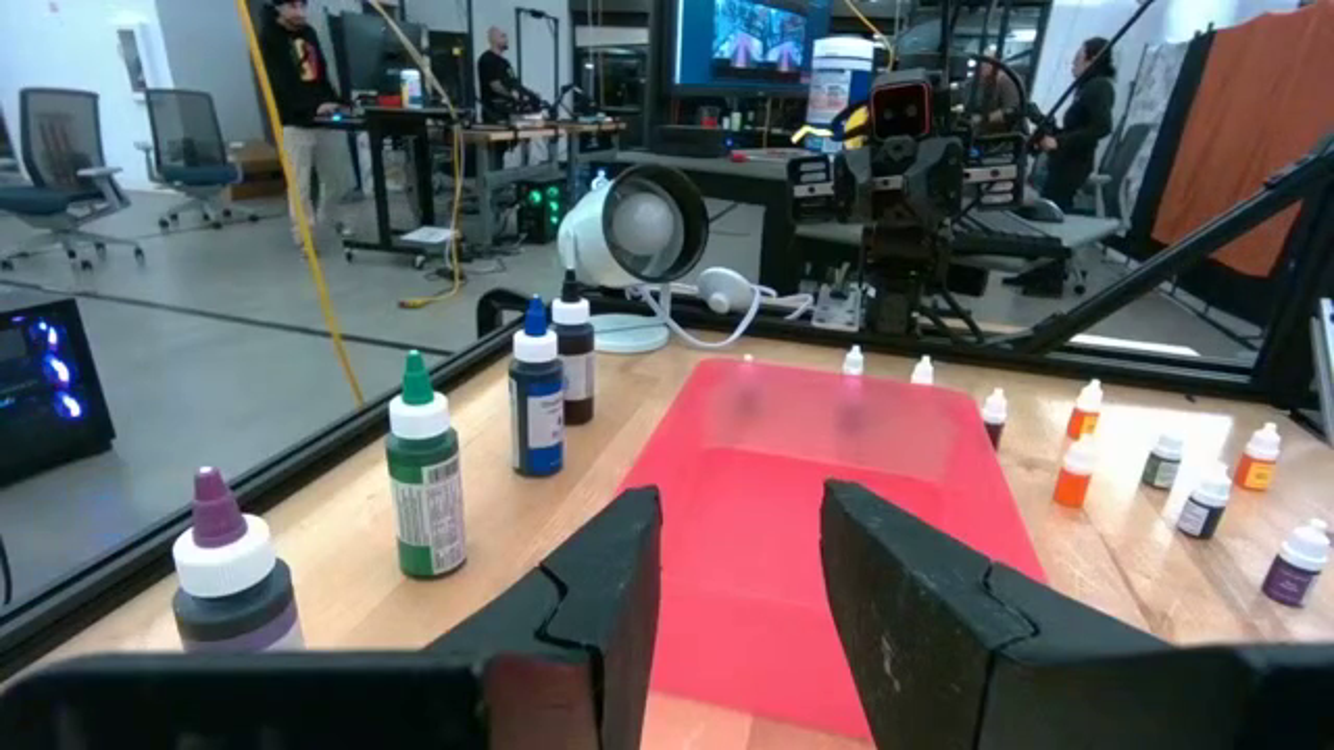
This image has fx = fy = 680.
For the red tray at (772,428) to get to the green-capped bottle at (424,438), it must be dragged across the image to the left.
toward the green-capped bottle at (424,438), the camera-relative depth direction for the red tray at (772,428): closer
